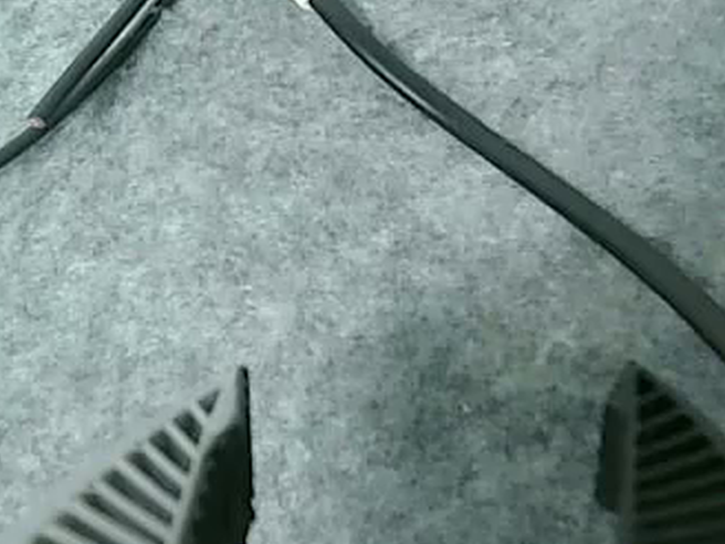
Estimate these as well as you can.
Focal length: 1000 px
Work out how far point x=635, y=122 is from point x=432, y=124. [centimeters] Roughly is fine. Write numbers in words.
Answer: Three centimetres
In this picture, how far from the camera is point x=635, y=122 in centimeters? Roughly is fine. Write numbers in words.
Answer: Sixteen centimetres
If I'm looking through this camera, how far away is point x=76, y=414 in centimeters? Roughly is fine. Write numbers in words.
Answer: Seventeen centimetres
